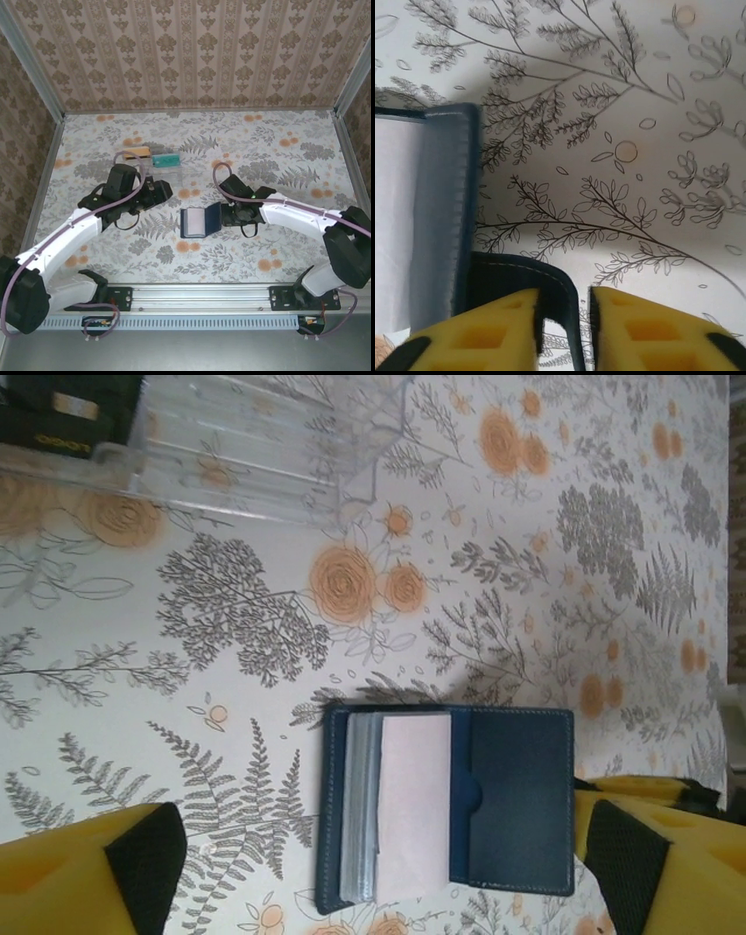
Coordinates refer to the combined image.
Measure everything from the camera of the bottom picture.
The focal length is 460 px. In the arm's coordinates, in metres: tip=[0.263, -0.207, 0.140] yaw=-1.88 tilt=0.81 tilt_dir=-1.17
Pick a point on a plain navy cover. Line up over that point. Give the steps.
Plain navy cover: at (523, 797)
Spot straight below the gripper: (200, 749)
Offset right in the image ≈ 0.162 m
Offset up in the image ≈ -0.040 m
Image right, in the arm's axes = (cos(yaw), sin(yaw)) = (cos(-1.88), sin(-1.88)) = (-0.304, -0.953)
Image up, in the arm's axes = (-sin(yaw), cos(yaw)) = (0.953, -0.304)
Move = offset right × image right + offset up × image up = 0.162 × (-0.304, -0.953) + (-0.040) × (0.953, -0.304) = (-0.087, -0.142) m
Goal = tip + move = (0.263, -0.207) + (-0.087, -0.142) = (0.176, -0.349) m
Distance to move = √((-0.087)² + (-0.142)²) = 0.167 m
Lined up before moving (within 0.02 m)? 0.167 ≥ 0.02, so no
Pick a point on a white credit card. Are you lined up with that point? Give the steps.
White credit card: at (415, 805)
Spot straight below the gripper: (200, 749)
Offset right in the image ≈ 0.104 m
Offset up in the image ≈ -0.038 m
Image right, in the arm's axes = (cos(yaw), sin(yaw)) = (cos(-1.88), sin(-1.88)) = (-0.304, -0.953)
Image up, in the arm's axes = (-sin(yaw), cos(yaw)) = (0.953, -0.304)
Move = offset right × image right + offset up × image up = 0.104 × (-0.304, -0.953) + (-0.038) × (0.953, -0.304) = (-0.068, -0.088) m
Goal = tip + move = (0.263, -0.207) + (-0.068, -0.088) = (0.195, -0.295) m
Distance to move = √((-0.068)² + (-0.088)²) = 0.111 m
Lined up (within 0.02 m)? 0.111 ≥ 0.02, so no
